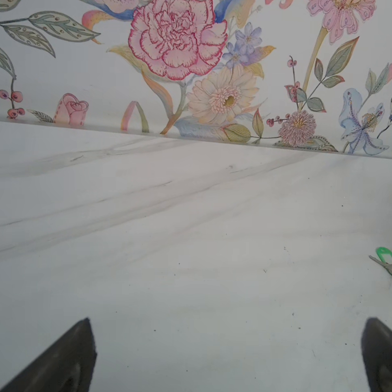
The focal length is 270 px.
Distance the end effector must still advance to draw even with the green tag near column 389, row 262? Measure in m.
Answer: 0.231
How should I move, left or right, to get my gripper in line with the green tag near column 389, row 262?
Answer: right
